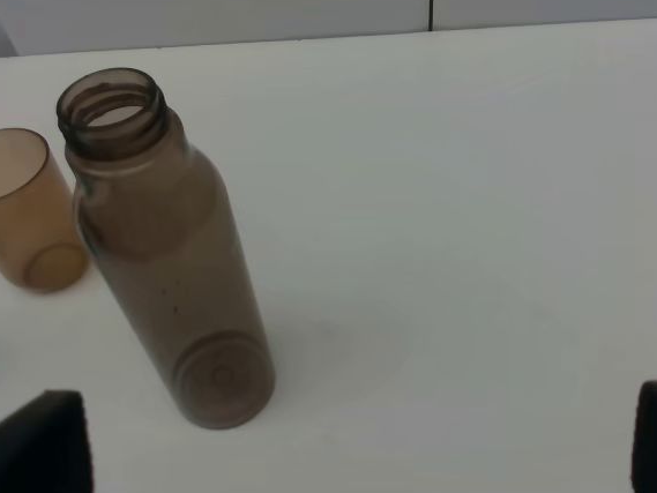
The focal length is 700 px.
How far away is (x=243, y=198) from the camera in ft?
1.773

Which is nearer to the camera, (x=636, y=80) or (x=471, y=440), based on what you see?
(x=471, y=440)

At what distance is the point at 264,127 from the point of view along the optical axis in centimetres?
59.1

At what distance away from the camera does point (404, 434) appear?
0.410 metres

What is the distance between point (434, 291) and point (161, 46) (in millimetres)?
403

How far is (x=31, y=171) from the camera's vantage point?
18.97 inches

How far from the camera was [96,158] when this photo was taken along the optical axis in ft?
0.913

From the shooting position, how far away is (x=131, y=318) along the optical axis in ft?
1.129

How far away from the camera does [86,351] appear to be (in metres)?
0.460

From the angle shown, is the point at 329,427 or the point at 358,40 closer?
the point at 329,427

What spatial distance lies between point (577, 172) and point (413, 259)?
0.154m

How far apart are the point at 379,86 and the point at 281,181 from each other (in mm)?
144

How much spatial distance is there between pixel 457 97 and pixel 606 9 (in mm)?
187

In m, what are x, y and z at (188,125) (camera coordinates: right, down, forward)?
(-0.119, -0.103, 0.602)

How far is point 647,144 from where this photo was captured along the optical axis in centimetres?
55.5

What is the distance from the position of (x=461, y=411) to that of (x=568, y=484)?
2.72 inches

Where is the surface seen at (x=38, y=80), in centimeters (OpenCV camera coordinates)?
(-27.4, -15.7, 67.6)

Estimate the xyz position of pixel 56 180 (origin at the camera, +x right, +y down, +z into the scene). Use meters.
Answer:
(-0.178, -0.043, 0.467)

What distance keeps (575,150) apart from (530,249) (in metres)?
0.113

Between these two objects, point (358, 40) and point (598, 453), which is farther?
point (358, 40)

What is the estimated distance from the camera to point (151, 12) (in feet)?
2.237
